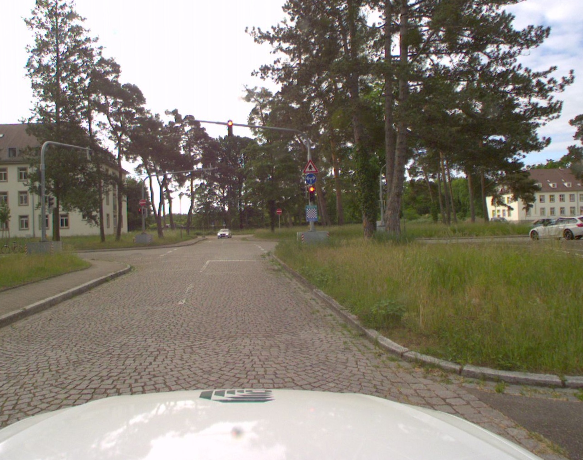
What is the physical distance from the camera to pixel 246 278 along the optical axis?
13.2m

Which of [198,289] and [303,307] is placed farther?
[198,289]

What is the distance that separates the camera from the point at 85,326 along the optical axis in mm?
6933

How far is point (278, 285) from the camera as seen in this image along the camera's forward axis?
11.9 meters

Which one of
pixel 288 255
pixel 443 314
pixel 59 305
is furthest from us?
pixel 288 255

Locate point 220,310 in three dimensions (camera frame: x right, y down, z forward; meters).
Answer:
(-1.36, 1.47, 8.07)

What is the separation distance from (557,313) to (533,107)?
64.2 feet

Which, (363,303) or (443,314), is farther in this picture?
(363,303)

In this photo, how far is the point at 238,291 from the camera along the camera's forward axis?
33.9 feet

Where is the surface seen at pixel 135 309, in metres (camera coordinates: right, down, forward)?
(-3.04, 1.52, 8.20)

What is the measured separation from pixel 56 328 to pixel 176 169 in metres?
36.4

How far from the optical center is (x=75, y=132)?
35555mm

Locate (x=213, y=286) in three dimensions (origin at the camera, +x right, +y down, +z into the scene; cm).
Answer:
(-207, 143, 1116)

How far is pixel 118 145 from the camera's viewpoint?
1544 inches

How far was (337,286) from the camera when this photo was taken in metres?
9.44

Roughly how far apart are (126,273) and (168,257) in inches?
296

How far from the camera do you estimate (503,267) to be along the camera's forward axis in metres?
8.70

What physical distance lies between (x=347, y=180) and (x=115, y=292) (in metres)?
37.5

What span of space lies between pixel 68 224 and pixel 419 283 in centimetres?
6270

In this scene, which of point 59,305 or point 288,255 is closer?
point 59,305

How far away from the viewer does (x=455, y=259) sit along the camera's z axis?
9393mm

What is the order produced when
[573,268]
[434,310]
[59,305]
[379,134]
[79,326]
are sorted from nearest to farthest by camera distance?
[434,310] < [79,326] < [573,268] < [59,305] < [379,134]

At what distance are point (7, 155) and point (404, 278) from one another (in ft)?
223
